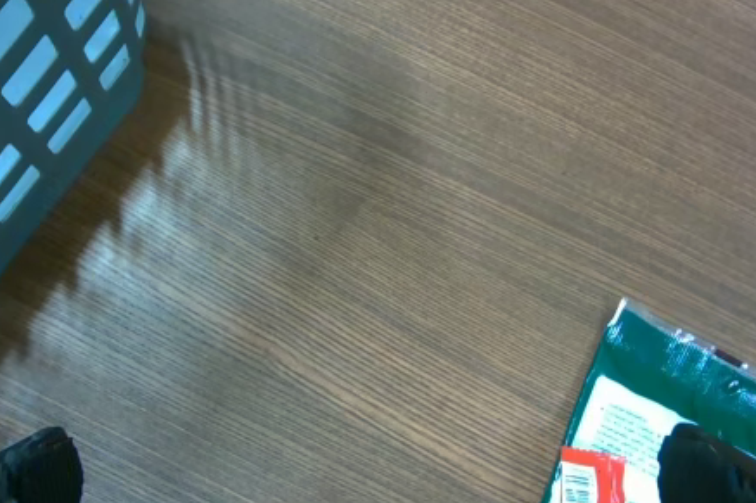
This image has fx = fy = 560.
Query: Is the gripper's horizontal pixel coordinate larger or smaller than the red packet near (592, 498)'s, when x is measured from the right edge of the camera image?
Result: larger
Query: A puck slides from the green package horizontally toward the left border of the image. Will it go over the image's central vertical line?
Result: yes
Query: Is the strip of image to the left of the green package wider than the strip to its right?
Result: yes
